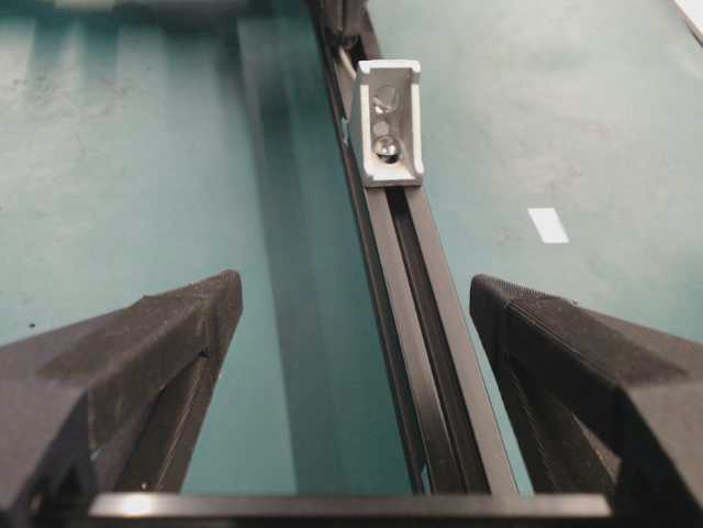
nearest to cam (the spot at pixel <616, 332>|the spot at pixel <44, 206>) = spot at pixel <616, 332>
direct distance the spot at pixel <521, 153>–the spot at pixel <99, 130> (inches) = 6.7
the spot at pixel <521, 153> z-depth (inches) = 11.4
nearer item, the spot at pixel <658, 275> vs the spot at pixel <363, 351> = spot at pixel <363, 351>
est. distance the spot at pixel <616, 332> to the spot at pixel <658, 275> (inches) = 6.1
depth at the spot at pixel <99, 130> (inches) = 10.7
